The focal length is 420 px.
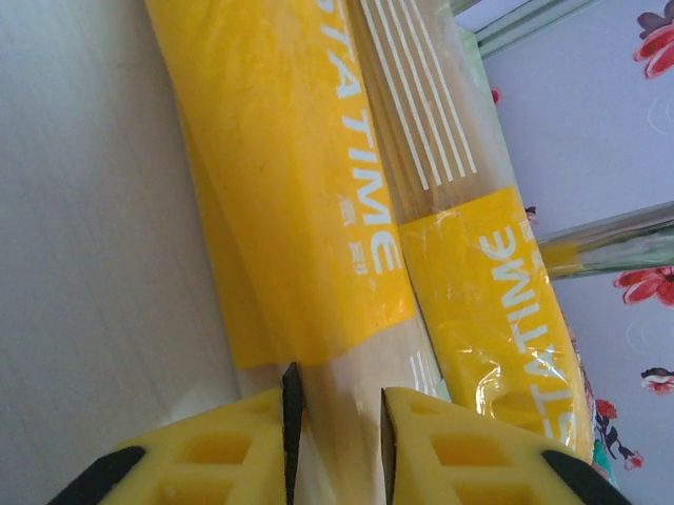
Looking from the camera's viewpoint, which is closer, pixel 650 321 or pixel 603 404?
pixel 650 321

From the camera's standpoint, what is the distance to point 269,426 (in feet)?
0.231

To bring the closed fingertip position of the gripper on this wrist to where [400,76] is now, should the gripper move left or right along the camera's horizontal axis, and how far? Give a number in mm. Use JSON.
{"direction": "right", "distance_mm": 26}

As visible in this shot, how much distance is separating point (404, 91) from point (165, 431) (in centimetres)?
15.4

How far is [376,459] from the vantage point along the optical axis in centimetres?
9.2

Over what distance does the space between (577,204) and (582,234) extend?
15.19 inches

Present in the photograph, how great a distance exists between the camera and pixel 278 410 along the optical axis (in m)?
0.076

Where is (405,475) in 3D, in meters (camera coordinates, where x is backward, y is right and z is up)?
(-0.064, 0.011, -0.035)

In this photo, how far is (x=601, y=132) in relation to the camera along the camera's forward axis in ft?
1.684

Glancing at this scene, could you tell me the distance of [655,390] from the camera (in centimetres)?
53.4

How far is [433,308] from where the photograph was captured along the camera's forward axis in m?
0.176

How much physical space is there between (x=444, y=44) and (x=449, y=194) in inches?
2.76

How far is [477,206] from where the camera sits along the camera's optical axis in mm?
172

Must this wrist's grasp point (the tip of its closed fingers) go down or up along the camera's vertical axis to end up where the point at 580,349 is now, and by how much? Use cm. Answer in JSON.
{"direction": "down", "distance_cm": 10.8}

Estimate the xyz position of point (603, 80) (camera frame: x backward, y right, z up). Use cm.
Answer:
(-50.1, 32.6, 21.0)

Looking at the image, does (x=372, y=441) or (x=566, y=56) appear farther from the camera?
(x=566, y=56)

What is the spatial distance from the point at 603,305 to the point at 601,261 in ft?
1.346

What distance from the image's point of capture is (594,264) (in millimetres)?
213

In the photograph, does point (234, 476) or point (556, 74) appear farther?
point (556, 74)

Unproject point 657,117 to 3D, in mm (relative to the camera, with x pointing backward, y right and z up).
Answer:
(-478, 374, 157)

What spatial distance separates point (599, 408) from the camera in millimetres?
578

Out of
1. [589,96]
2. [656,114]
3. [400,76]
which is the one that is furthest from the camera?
[589,96]

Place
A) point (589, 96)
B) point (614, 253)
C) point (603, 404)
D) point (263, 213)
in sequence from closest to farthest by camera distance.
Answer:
point (263, 213) < point (614, 253) < point (589, 96) < point (603, 404)

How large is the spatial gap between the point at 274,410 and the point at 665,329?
0.614m

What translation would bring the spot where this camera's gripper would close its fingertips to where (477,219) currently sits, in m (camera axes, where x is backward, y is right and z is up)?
(-0.077, 0.057, 0.043)

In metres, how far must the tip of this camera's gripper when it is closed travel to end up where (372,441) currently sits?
0.015

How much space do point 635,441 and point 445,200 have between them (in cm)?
59.6
